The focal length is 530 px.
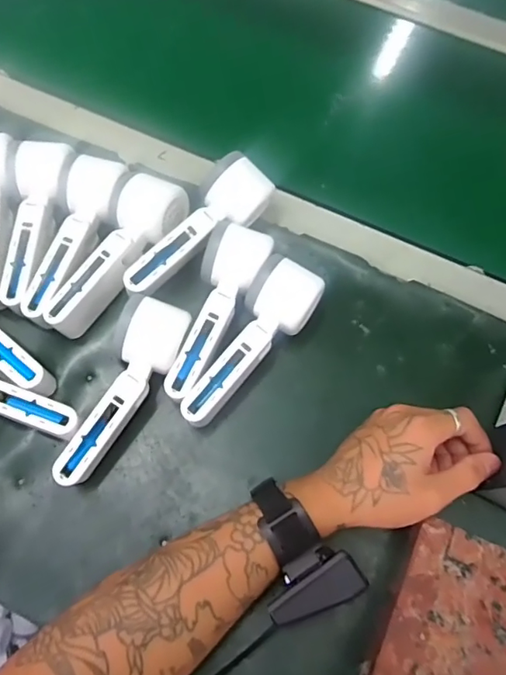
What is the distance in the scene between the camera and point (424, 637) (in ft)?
1.234

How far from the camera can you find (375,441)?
40.0 cm

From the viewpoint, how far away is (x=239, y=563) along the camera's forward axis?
0.372 m

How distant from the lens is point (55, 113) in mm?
575

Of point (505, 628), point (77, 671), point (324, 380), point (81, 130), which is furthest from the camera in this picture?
point (81, 130)

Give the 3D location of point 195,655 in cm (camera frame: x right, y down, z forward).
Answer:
(-3.9, 21.5, 35.9)

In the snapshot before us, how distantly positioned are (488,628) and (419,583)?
5.5 cm

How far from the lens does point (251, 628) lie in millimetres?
405

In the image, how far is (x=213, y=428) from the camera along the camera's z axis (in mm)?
466

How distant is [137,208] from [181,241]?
0.176 feet

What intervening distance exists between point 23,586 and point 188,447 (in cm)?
16.4

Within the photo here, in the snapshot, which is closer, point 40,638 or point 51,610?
point 40,638

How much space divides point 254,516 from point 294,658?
0.117 metres

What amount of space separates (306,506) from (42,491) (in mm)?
222

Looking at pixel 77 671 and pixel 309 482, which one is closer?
pixel 77 671

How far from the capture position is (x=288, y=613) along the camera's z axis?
378mm

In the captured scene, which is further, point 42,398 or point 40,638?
point 42,398

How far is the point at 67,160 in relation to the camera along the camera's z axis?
0.494 meters

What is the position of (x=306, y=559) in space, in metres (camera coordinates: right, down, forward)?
(0.039, 0.163, 0.390)

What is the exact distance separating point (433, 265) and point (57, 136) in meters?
0.409

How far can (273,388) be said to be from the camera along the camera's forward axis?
47.6 centimetres

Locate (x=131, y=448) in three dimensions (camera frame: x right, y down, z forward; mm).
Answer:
(-105, 96, 459)

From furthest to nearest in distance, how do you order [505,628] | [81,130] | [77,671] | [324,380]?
1. [81,130]
2. [324,380]
3. [505,628]
4. [77,671]
